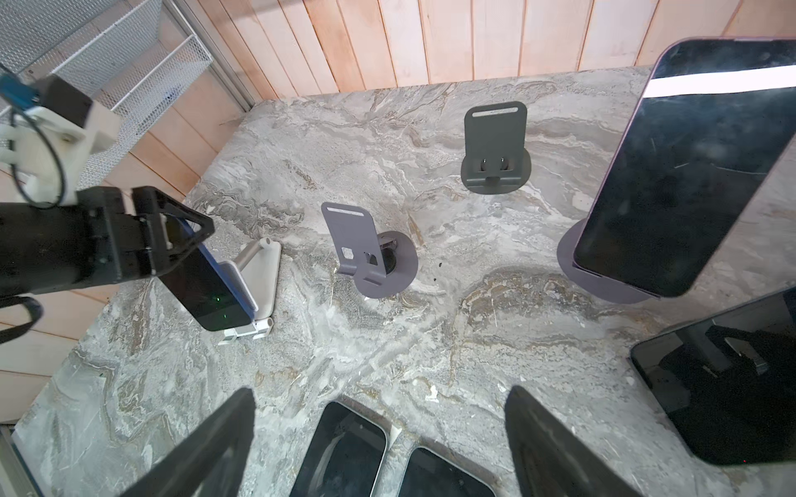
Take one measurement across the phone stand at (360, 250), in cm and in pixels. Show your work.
True size ≈ 11.0 cm
Edge pixels: (329, 231), (411, 281)
Apparent size = √((411 - 329)² + (281 - 231)²) = 96 px
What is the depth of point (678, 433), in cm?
18.1
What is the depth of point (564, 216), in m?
0.30
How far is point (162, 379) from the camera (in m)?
0.37
